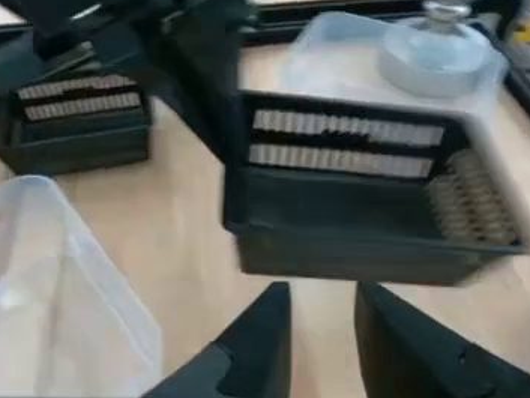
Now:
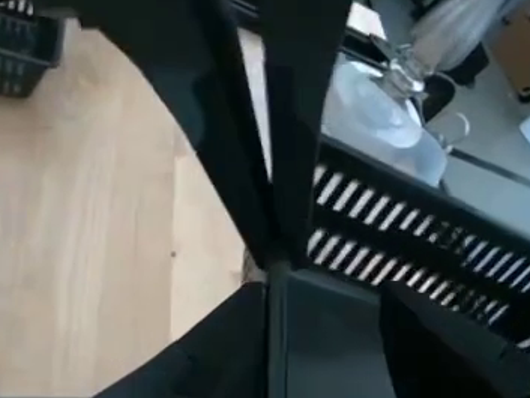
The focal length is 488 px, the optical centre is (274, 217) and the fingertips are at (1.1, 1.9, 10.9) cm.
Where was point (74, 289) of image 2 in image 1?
[214, 271]
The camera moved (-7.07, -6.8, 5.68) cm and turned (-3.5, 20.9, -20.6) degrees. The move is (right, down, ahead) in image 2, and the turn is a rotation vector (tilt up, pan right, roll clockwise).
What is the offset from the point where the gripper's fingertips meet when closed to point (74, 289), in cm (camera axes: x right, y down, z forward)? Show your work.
In image 1: (214, 271)
Lens distortion: small
Without the rotation = (214, 271) rotated by (3.5, -20.9, 20.6) degrees = (8, 184)
Parallax in y = 184 - 289 = -105 px
Pixels from centre = 184 - 217 = -33 px
Depth = (focal length * move down - pixels from centre * move ahead) / parallax = (488 * (-6.8) - (-33) * 5.68) / (-105) = (-3318.4 - (-187.44)) / (-105) = -3130.96 / (-105) = 29.8 cm
Right of the camera = (x - centre x) * depth / focal length = (74 - 274) * 29.8 / 488 = -12.2 cm
Down from the camera = (y - centre y) * depth / focal length = (289 - 217) * 29.8 / 488 = 4.4 cm
From the fingertips = (right, down, depth) - fingertips = (-12.2, 4.4, 29.8) - (1.1, 1.9, 10.9) = (-13.3, 2.5, 18.9) cm
If I closed now, would that point be between the fingertips? no
